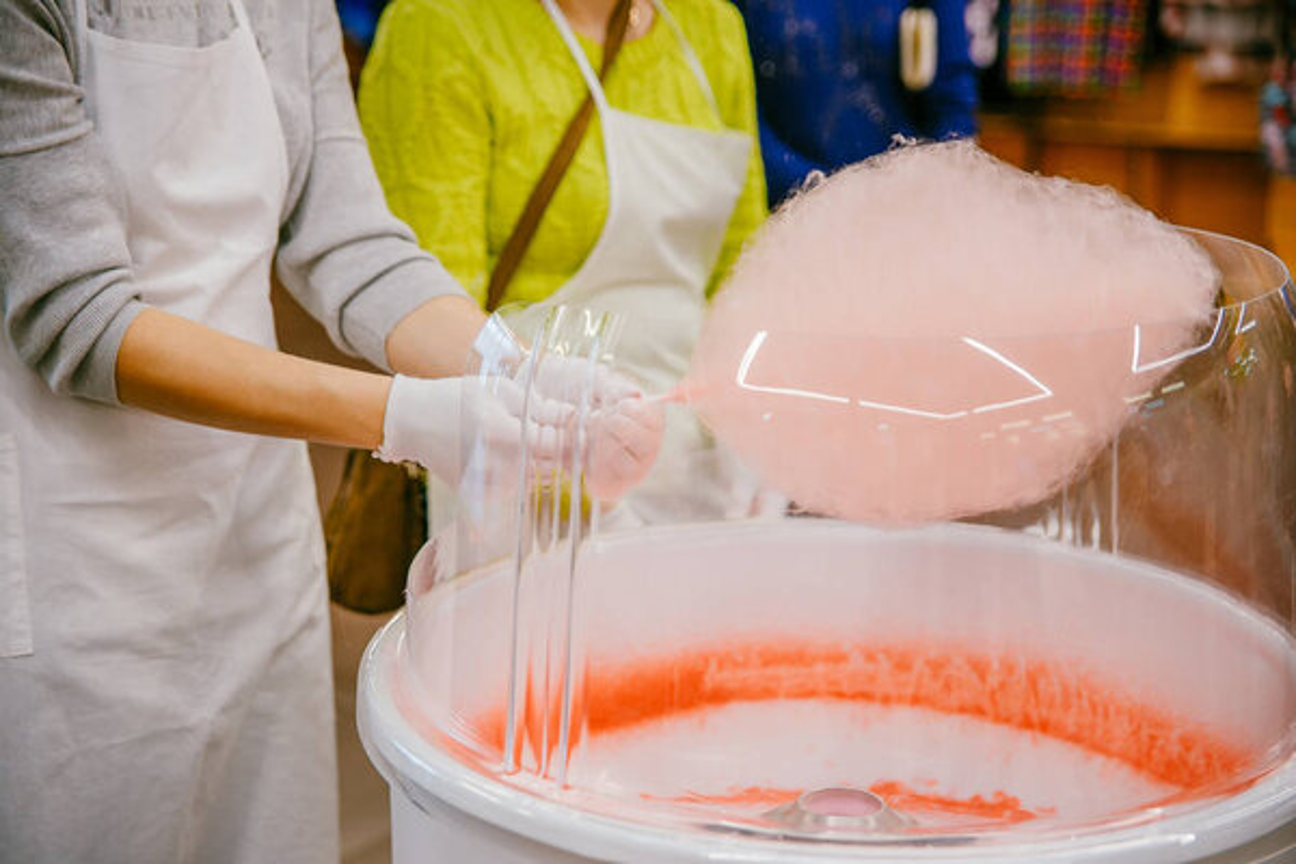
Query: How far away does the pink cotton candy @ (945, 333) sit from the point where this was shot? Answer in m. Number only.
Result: 1.40
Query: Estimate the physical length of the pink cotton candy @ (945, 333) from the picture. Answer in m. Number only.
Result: 0.34
